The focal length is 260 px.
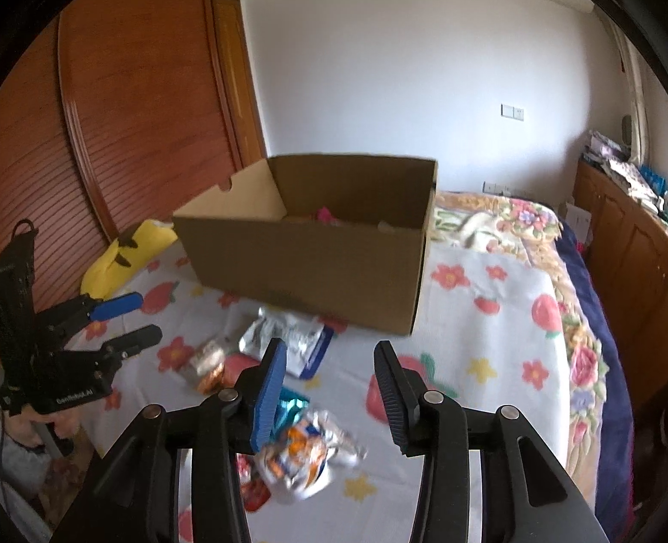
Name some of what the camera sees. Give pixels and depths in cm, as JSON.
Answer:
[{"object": "orange-white packet", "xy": [302, 458], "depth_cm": 16.0}]

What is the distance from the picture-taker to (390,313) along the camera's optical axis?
0.245m

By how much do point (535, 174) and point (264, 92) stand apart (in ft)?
7.183

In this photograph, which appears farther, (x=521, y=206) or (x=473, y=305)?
(x=521, y=206)

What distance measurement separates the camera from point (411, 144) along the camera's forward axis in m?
1.680

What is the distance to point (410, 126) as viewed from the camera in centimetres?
160.2

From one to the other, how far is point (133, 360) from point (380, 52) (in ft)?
6.547

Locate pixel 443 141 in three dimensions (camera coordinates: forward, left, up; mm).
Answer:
(1571, -769, 911)

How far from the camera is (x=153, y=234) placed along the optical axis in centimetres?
60.0

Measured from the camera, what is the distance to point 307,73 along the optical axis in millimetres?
1562

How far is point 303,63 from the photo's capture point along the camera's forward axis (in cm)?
151.8

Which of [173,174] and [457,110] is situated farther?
[457,110]

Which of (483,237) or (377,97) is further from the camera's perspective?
(377,97)

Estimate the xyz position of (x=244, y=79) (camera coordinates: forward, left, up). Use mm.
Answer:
(1563, 683, 1498)

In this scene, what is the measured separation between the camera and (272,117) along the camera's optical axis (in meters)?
1.908

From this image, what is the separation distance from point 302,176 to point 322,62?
66.97 inches

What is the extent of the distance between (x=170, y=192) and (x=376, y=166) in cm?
80.2

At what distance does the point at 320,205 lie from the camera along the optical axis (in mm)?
465
